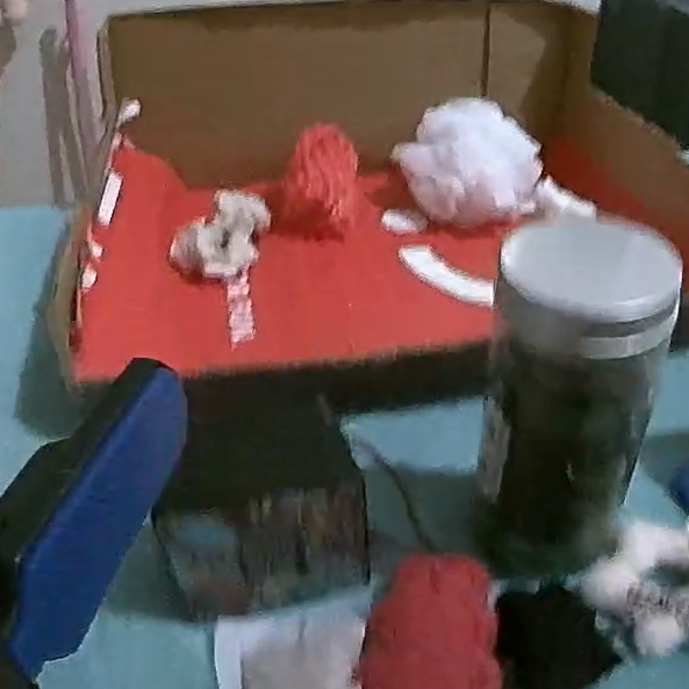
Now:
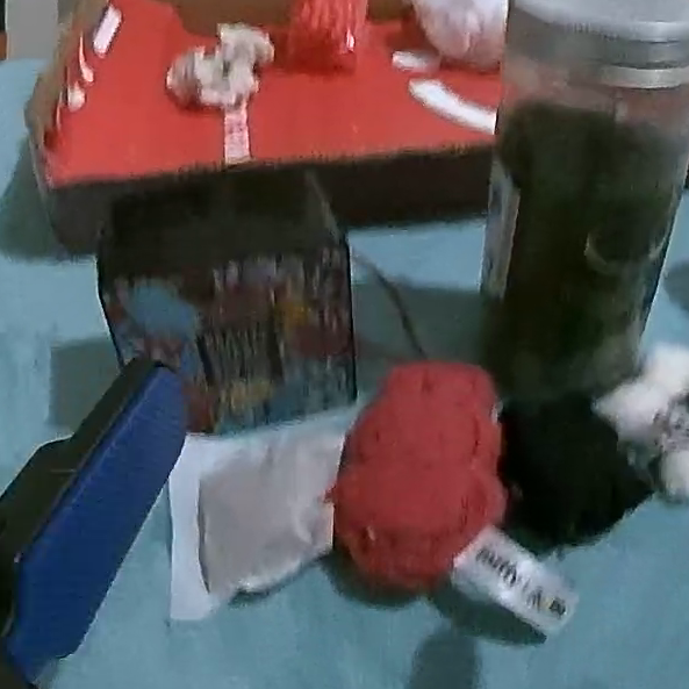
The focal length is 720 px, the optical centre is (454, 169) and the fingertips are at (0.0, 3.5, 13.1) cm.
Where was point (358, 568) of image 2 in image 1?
out of view
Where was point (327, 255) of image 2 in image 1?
[344, 485]
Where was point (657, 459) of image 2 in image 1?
[630, 627]
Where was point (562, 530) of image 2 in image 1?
out of view
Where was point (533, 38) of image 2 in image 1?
[524, 318]
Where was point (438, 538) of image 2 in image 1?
out of view
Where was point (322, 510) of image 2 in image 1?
out of view
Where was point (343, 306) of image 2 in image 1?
[359, 518]
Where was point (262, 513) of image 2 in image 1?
[300, 688]
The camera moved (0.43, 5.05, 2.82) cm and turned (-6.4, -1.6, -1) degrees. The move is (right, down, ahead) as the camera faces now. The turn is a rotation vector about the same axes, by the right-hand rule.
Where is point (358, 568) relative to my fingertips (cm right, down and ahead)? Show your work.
Same point in image 1: out of view, so can't triangulate
Depth by eye ≈ 15.7 cm
Right of the camera ≈ -2.4 cm
Down from the camera ≈ 9.9 cm
Offset = (right, down, depth) − fingertips = (-2.4, 9.9, 15.7) − (0.0, 3.5, 13.1) = (-2.4, 6.4, 2.6) cm
If I closed now, would that point be between the fingertips? no
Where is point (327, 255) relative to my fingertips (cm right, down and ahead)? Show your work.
Same point in image 1: (344, 485)
Lens distortion: too large to triangulate
Depth by eye ≈ 18.6 cm
Right of the camera = (x − centre x) × depth / focal length = (327 − 454) × 18.6 / 720 = -3.3 cm
Down from the camera = (y − centre y) × depth / focal length = (255 − 169) × 18.6 / 720 = 2.2 cm
Offset = (right, down, depth) − fingertips = (-3.3, 2.2, 18.6) − (0.0, 3.5, 13.1) = (-3.3, -1.3, 5.5) cm
If I closed now, would that point be between the fingertips? no
